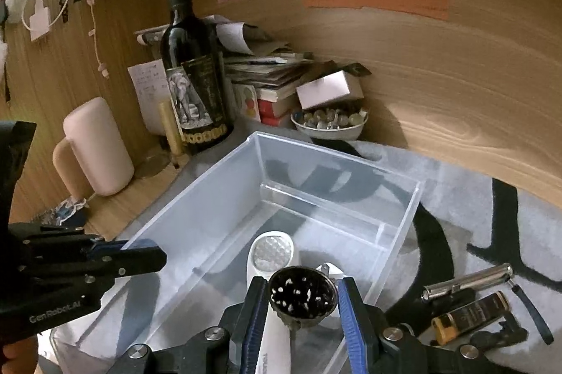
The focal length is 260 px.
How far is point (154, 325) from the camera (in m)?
0.184
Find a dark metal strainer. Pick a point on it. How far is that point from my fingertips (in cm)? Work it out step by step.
Where the fingertips would meet: pixel (302, 294), depth ≈ 12.9 cm
Dark metal strainer: pixel (303, 293), depth ≈ 12.8 cm
Forward = object depth - fingertip depth = 12.8 - 12.9 = -0.1 cm
Right of the fingertips ≈ 0.0 cm
Down from the fingertips ≈ -0.1 cm
Straight-line distance = sqrt(forward^2 + right^2 + down^2) = sqrt((-0.1)^2 + 0.0^2 + (-0.1)^2) = 0.1 cm
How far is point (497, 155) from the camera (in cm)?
28.6
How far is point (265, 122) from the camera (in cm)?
34.4
